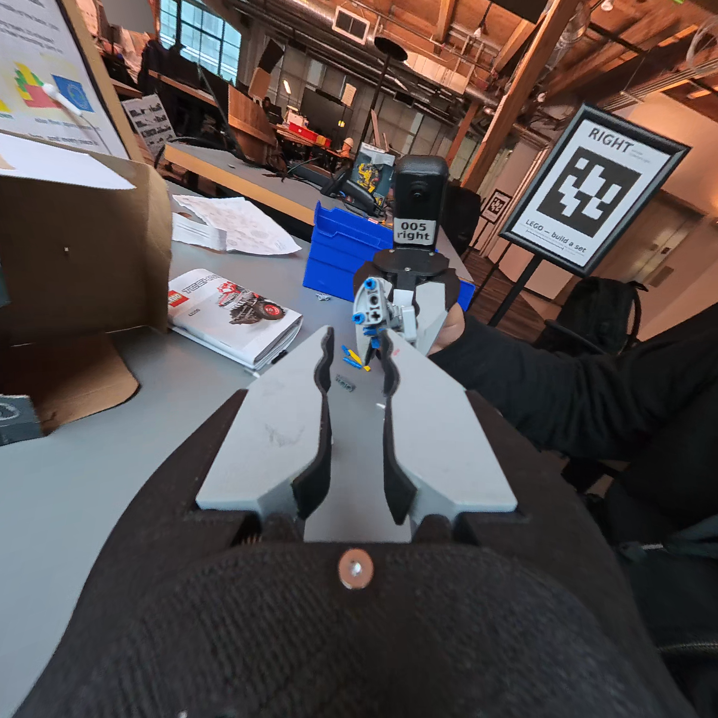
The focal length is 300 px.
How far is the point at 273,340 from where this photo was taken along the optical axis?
1.003ft

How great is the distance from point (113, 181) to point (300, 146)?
4933mm

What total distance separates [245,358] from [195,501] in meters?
0.23

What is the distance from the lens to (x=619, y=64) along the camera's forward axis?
388.9cm

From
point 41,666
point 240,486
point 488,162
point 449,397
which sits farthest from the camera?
point 488,162

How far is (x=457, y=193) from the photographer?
2997 mm

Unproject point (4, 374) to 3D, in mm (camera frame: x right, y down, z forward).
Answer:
(-231, 10, 197)

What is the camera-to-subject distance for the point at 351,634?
0.04m

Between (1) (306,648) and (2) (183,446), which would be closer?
(1) (306,648)

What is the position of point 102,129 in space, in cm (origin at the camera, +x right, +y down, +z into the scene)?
(-26.7, -23.8, 31.3)

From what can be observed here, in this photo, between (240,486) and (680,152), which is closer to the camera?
(240,486)

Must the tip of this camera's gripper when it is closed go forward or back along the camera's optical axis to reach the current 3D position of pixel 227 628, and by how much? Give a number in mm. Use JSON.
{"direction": "back", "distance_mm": 109}

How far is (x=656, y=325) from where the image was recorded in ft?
13.69

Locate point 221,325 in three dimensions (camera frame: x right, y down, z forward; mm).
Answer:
(-135, -33, 297)

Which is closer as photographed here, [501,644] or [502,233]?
[501,644]

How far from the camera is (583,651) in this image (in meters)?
0.04

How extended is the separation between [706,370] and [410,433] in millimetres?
406

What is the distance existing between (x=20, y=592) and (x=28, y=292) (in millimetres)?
182

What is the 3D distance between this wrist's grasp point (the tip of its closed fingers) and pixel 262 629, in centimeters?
12.2

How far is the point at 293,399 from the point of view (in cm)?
9.1

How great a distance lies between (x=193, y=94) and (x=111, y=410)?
343.1 cm

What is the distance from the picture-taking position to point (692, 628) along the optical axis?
0.757 ft

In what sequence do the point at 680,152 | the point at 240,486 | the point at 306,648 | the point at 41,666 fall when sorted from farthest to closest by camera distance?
the point at 680,152, the point at 41,666, the point at 240,486, the point at 306,648

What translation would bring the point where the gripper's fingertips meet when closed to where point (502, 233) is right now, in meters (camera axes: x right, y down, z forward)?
(0.380, -0.317, 0.644)

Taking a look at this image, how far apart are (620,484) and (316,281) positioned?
1.559 feet

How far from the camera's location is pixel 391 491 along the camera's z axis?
7.6 centimetres

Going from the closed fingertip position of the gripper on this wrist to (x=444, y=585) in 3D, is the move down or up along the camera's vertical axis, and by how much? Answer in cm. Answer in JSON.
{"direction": "down", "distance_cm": 5.1}
